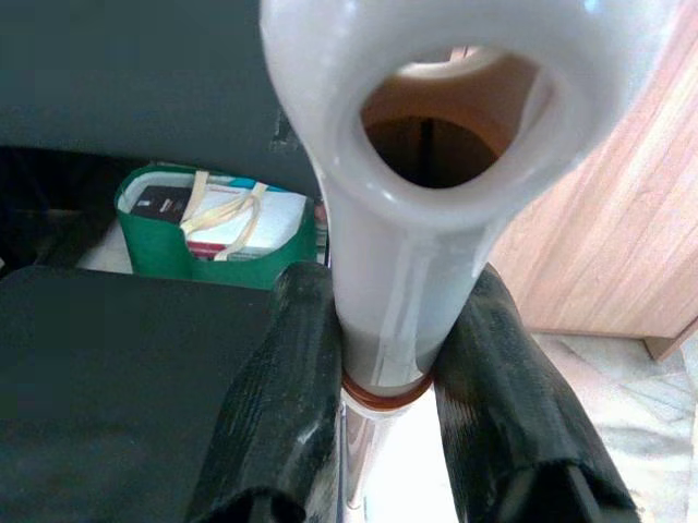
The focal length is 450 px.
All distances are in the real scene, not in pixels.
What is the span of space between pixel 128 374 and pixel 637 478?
0.85 metres

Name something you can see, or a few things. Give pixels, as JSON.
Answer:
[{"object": "cream broom handle", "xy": [398, 217]}]

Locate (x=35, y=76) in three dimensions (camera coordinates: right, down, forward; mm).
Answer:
(-241, -140, 336)

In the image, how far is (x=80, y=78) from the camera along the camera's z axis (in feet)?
1.10

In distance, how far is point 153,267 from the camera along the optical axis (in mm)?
812

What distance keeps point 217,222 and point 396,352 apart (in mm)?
796

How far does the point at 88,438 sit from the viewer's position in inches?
14.78

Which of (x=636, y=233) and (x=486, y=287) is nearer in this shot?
(x=486, y=287)

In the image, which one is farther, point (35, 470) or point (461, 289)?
point (35, 470)

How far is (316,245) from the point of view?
94.9 cm

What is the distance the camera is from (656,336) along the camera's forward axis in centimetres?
93.8

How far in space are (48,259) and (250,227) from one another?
0.43 m

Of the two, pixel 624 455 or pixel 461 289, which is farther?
pixel 624 455

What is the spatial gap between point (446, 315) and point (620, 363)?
1.06 metres

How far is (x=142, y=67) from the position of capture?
32.8cm

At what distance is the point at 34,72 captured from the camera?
1.098ft

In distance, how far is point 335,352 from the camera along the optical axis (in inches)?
2.78

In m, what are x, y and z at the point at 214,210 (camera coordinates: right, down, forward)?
(-0.261, -0.095, 0.837)
